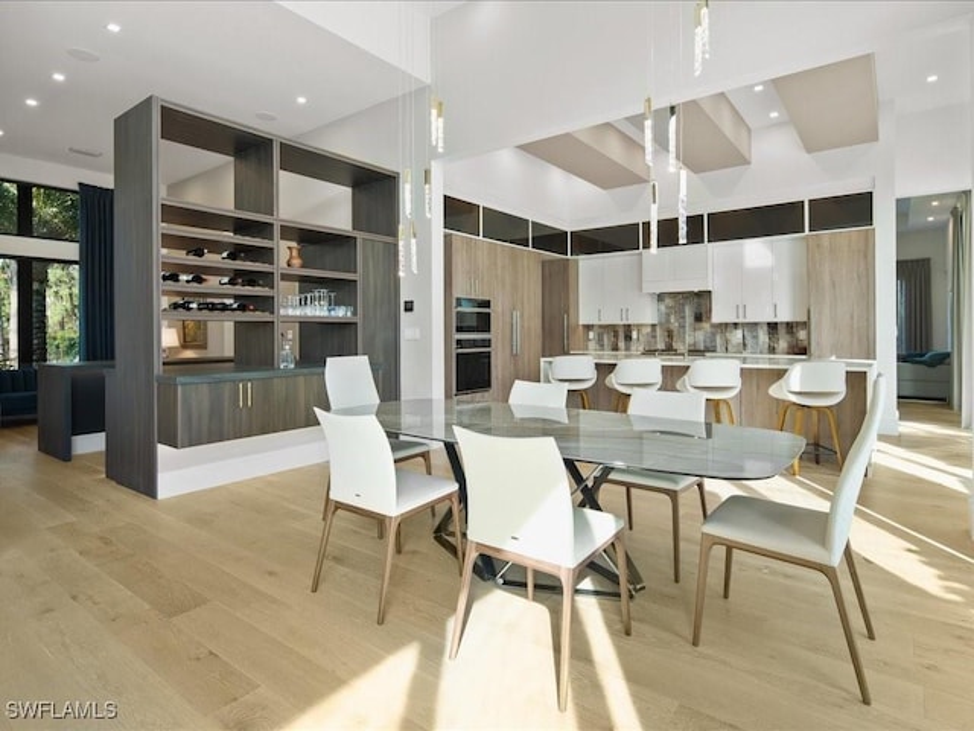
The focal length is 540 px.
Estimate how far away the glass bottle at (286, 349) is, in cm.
448.8
